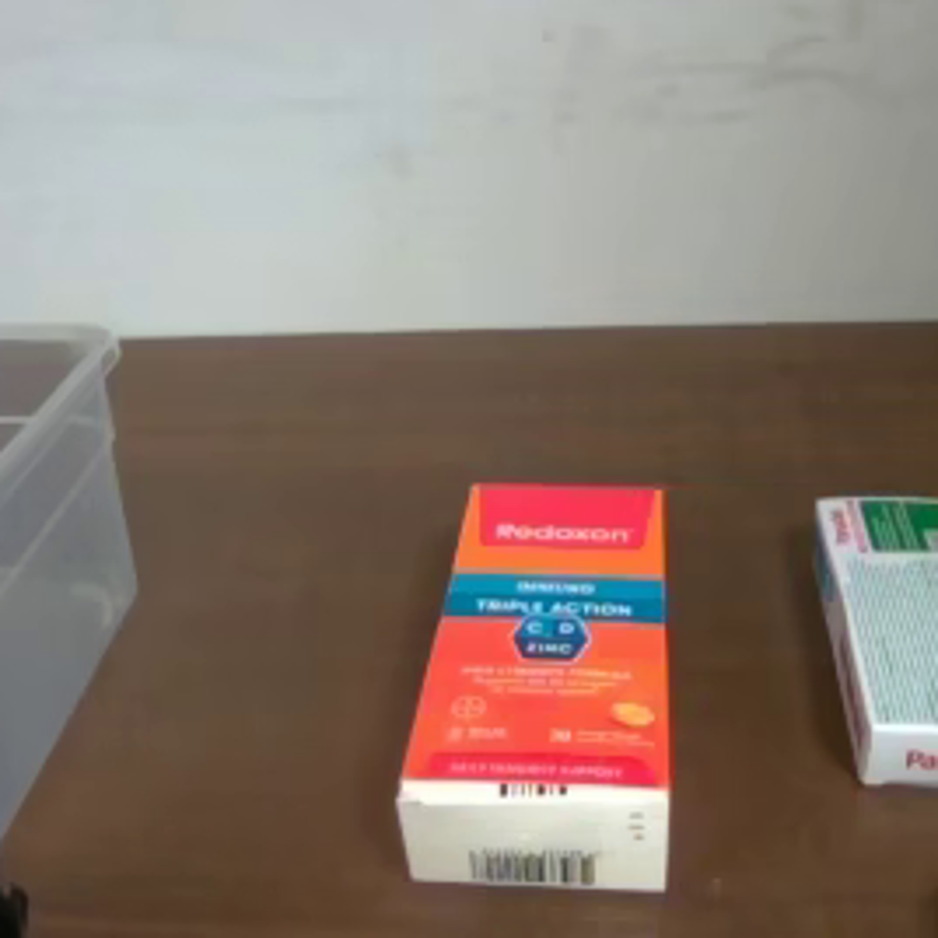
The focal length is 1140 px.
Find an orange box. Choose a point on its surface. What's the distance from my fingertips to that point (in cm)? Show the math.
Where the fingertips would meet: at (529, 861), depth ≈ 9.5 cm
Orange box: at (530, 803), depth ≈ 28.2 cm
Ahead = object depth - fingertip depth = 28.2 - 9.5 = 18.7 cm
Right of the fingertips ≈ 0.0 cm
Down from the fingertips ≈ 5.4 cm
Distance = sqrt(ahead^2 + right^2 + down^2) = sqrt(18.7^2 + 0.0^2 + 5.4^2) = 19.5 cm
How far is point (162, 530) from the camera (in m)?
0.467
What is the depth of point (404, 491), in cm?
48.9
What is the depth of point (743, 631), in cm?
39.7
